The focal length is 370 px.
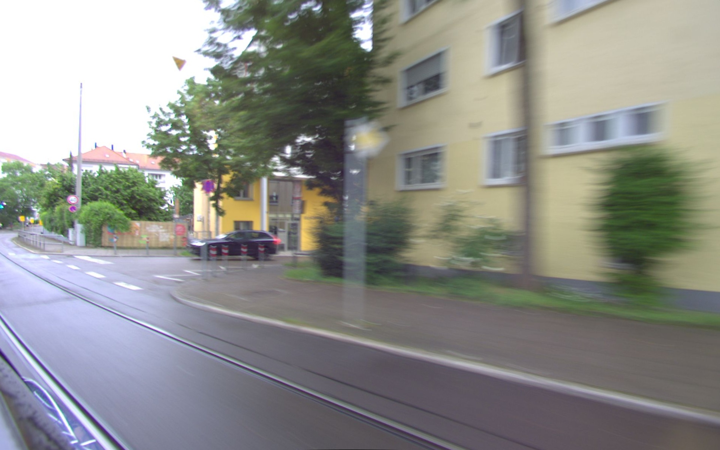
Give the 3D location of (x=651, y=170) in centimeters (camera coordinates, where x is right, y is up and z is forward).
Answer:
(456, 79, 573)

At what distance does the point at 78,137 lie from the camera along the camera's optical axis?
2563cm

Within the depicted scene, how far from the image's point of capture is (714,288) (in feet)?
20.1

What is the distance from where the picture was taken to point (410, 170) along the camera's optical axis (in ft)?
44.3

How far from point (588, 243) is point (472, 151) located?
3910mm

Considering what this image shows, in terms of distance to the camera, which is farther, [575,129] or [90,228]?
[90,228]

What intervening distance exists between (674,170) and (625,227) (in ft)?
3.46

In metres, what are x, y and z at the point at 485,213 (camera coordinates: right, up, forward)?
(3.54, 0.26, 10.09)

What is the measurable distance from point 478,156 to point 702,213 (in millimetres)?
5376

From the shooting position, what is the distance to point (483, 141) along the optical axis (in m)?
10.2

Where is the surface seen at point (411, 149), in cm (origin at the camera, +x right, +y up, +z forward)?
(195, 247, 1279)

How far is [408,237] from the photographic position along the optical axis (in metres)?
9.05

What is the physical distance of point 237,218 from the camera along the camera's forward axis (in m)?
29.2

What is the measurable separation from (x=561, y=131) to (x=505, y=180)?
1.75m

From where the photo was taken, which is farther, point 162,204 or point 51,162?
point 51,162

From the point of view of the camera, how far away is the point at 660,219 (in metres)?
5.49

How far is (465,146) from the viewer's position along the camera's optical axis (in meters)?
10.7

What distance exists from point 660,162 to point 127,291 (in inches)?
458

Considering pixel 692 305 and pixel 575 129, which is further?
pixel 575 129

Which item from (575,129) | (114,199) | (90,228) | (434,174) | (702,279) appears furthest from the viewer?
(114,199)

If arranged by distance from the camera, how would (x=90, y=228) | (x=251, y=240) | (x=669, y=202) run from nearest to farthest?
(x=669, y=202)
(x=251, y=240)
(x=90, y=228)

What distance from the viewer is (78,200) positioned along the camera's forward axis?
2540cm

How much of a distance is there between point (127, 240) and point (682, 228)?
26233mm
